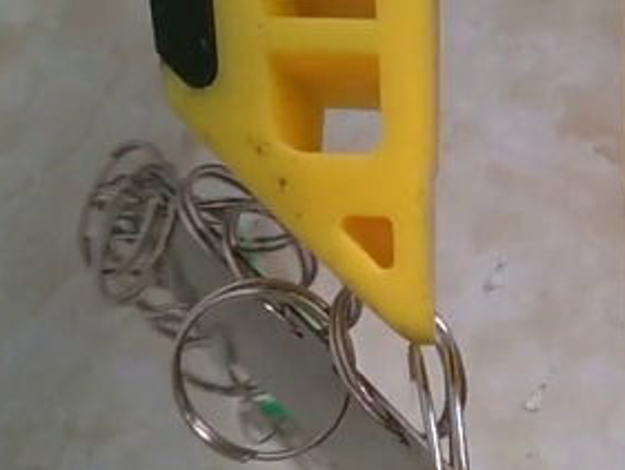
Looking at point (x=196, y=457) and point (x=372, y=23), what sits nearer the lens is point (x=372, y=23).
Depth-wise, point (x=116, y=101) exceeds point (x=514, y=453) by 12.6 cm.
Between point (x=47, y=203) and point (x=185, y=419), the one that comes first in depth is point (x=185, y=419).
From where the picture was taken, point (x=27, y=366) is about 36.1 cm away.
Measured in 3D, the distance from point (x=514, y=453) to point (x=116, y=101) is 24.6 cm.
